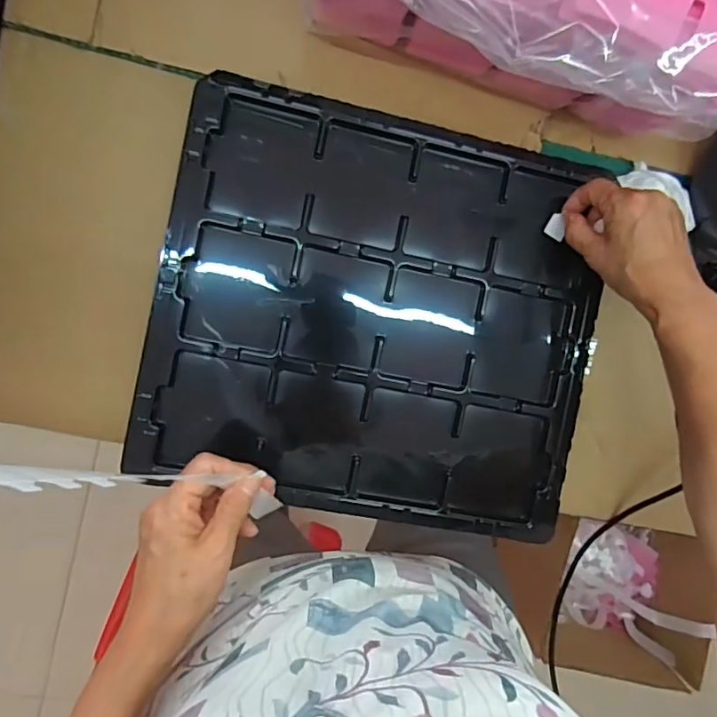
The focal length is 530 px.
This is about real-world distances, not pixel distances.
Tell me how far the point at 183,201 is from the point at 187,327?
0.334 ft

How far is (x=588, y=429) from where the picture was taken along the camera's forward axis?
51.8 cm

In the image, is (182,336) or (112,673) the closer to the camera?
(112,673)

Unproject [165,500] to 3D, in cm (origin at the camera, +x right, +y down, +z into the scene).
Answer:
(-12.6, 9.3, 35.9)

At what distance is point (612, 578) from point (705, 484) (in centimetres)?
68.0

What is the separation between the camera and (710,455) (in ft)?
1.153

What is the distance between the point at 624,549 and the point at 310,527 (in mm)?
636

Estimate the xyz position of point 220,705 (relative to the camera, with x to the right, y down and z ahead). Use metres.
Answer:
(-0.062, 0.157, 0.250)

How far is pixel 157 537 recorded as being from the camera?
352mm

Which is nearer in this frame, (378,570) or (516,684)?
(516,684)

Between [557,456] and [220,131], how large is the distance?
0.399 m

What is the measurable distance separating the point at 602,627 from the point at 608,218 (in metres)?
0.824

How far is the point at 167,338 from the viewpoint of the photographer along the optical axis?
0.434 meters

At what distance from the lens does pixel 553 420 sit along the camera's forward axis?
1.534ft

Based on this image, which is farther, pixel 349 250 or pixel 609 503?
pixel 609 503

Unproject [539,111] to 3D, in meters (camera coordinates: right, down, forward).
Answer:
(0.164, -0.224, 0.462)

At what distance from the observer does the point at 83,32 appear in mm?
437

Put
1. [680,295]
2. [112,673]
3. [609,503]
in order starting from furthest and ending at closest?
[609,503]
[680,295]
[112,673]

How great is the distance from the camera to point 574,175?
45.1cm

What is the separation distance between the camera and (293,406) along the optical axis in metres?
0.911

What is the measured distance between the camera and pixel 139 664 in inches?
13.27

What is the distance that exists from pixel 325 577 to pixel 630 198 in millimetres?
363

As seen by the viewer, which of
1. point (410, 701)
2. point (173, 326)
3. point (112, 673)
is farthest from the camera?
point (173, 326)
